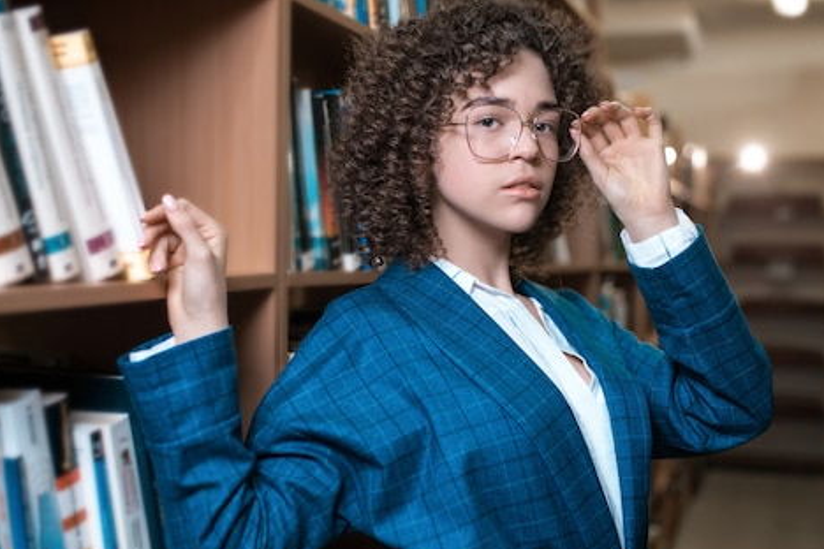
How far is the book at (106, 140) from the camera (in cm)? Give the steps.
Opposite edges: (66, 32), (144, 279)
Actual size ≈ 22.3 cm
Size in pixels = √((144 - 66)² + (279 - 32)²) = 259 px
Focal length ≈ 930 px
Depth = focal length · actual size / size in pixels = 930 · 22.3 / 259 = 80.1 cm
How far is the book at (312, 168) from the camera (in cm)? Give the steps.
Opposite edges: (304, 87), (316, 270)
Actual size ≈ 23.3 cm
Size in pixels = √((316 - 304)² + (270 - 87)²) = 183 px
Depth = focal length · actual size / size in pixels = 930 · 23.3 / 183 = 118.4 cm
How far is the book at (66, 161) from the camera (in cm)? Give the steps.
Opposite edges: (22, 8), (106, 279)
Actual size ≈ 23.4 cm
Size in pixels = √((106 - 22)² + (279 - 8)²) = 284 px
Depth = focal length · actual size / size in pixels = 930 · 23.4 / 284 = 76.6 cm
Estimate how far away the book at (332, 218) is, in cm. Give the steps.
Opposite edges: (323, 90), (346, 271)
Actual size ≈ 23.6 cm
Size in pixels = √((346 - 323)² + (271 - 90)²) = 182 px
Depth = focal length · actual size / size in pixels = 930 · 23.6 / 182 = 120.6 cm
